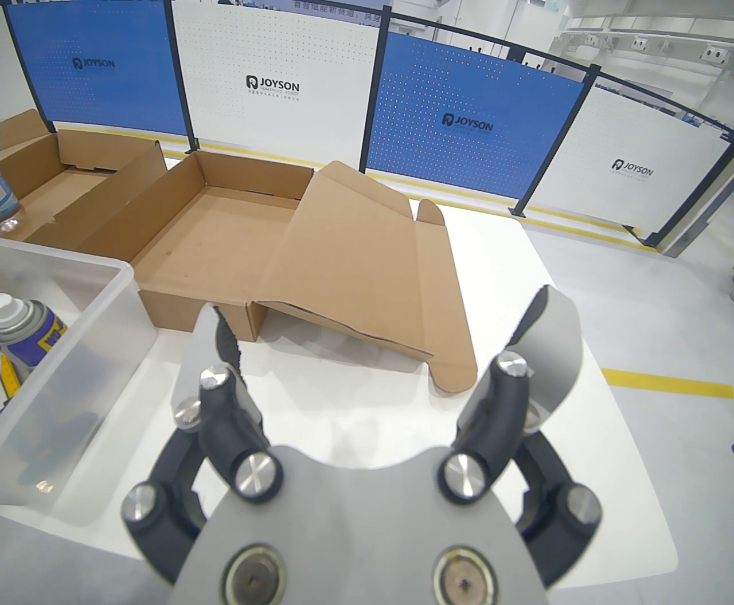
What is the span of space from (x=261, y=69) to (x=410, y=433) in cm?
249.7

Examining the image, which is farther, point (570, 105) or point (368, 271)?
point (570, 105)

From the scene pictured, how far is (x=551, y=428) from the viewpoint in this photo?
29.2cm

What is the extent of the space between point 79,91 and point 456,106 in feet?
10.048

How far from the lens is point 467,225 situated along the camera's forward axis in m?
0.555

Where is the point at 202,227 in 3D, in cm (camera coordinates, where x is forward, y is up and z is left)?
(42.6, 10.2, 25.8)

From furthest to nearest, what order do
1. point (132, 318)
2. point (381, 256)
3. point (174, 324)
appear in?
point (381, 256)
point (174, 324)
point (132, 318)

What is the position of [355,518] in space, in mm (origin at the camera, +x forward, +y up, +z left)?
(52, -45, 2)

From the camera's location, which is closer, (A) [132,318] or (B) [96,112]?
(A) [132,318]

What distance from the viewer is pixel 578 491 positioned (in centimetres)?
6.3

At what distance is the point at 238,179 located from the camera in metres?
0.501

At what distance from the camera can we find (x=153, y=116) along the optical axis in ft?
7.052

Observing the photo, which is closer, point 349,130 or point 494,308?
point 494,308

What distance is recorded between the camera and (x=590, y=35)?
214.4 centimetres

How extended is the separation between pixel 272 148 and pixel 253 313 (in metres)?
2.439

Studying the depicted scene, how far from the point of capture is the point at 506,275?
0.464 meters

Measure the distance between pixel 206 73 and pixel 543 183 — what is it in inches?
109.50

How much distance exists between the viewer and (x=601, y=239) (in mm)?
2275

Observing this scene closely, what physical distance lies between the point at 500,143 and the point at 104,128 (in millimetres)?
3383

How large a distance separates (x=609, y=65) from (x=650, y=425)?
9.696 ft

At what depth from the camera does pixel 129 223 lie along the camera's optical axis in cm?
34.9

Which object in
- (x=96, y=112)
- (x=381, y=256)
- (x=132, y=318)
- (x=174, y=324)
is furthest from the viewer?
(x=96, y=112)

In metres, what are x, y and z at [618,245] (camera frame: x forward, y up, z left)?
(2.270, 0.407, -2.196)
